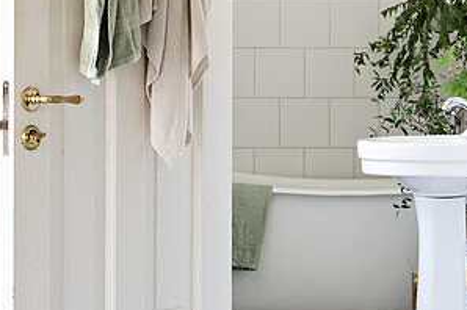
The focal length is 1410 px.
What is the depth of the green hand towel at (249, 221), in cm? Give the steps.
Edge pixels: (251, 183), (251, 271)
Physical size ≈ 32.7 cm
Apparent size = 271 − 183 = 88 px
Distance from the camera = focal length × physical size / apparent size = 1410 × 32.7 / 88 = 523.9 cm
